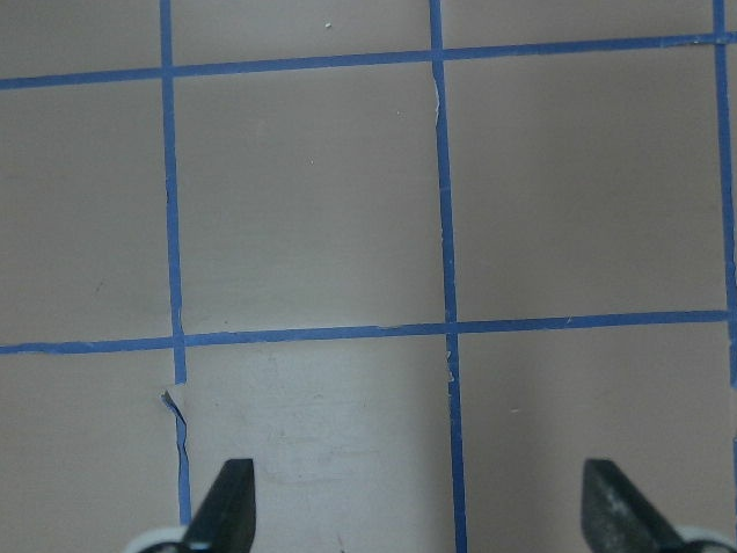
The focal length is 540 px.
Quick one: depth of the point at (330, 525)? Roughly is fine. 47 cm
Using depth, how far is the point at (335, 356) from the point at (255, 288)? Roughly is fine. 9 cm
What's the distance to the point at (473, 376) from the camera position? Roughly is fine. 47 cm
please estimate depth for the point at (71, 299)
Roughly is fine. 48 cm
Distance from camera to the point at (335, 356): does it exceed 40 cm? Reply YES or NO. YES
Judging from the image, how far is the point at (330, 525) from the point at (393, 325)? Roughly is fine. 19 cm
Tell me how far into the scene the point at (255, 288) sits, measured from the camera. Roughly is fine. 48 cm
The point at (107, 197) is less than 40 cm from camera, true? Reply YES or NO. NO
